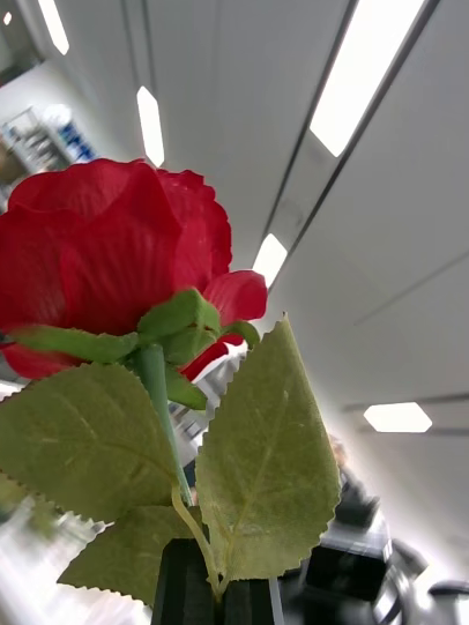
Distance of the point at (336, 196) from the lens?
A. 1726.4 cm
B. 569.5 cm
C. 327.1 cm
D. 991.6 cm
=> C.
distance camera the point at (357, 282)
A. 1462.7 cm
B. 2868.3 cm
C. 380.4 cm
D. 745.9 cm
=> C.
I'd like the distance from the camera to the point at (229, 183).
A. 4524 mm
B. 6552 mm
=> A.
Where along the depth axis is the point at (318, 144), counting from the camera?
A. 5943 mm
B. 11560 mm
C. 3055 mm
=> C.
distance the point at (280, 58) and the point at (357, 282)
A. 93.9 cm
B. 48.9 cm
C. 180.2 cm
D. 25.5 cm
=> C.
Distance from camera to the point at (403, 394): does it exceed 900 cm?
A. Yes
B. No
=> B.
